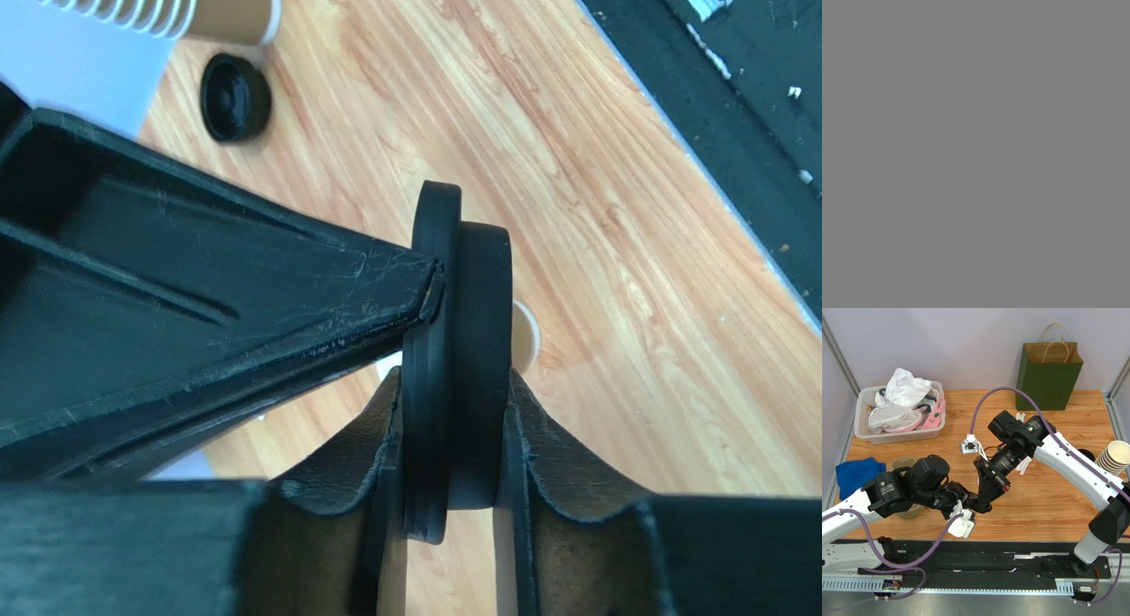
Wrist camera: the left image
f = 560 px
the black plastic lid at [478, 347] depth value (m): 0.11
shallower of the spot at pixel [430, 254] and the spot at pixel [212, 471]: spot at pixel [430, 254]
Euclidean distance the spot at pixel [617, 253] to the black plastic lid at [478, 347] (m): 0.27
